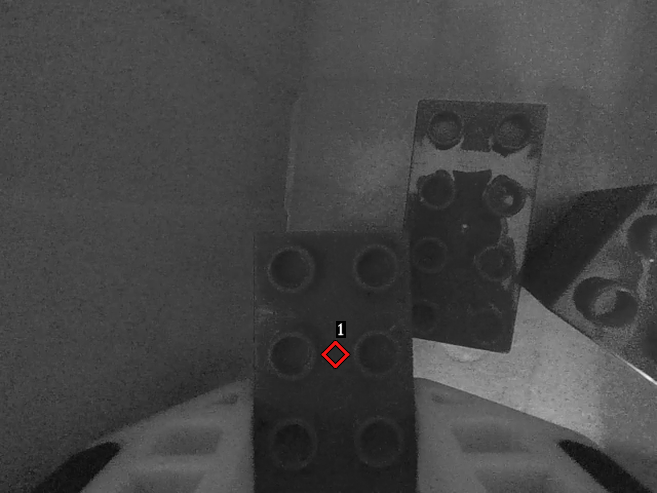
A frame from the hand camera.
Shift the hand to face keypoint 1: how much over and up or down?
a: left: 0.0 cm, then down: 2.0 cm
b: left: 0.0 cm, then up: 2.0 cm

b

